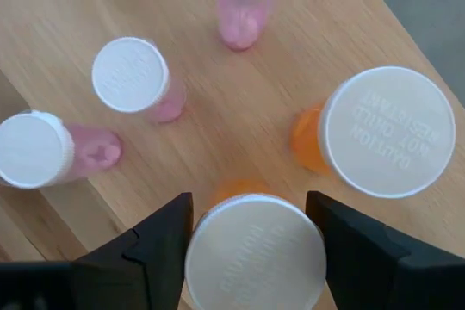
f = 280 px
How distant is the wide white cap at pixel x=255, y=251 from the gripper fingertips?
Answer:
Around 0.032 m.
